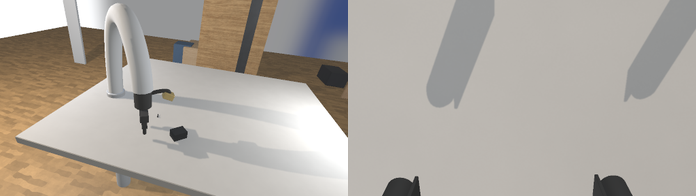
**camera to pixel column 652, row 116 distance pls**
15 centimeters

**Pixel column 605, row 168 — depth?**
16 centimeters

**Out of pixel column 430, row 19 and pixel column 563, row 186, which one is the farther away?**
pixel column 563, row 186

**Distance, pixel column 430, row 19 to pixel column 428, row 130?**
5 centimeters

**please estimate depth for pixel column 608, row 125**
16 centimeters

**Tell me the distance between the camera and pixel column 599, row 48.**
14 centimeters

**Compute the depth of pixel column 428, row 130 in camera coordinates.**
15 centimeters

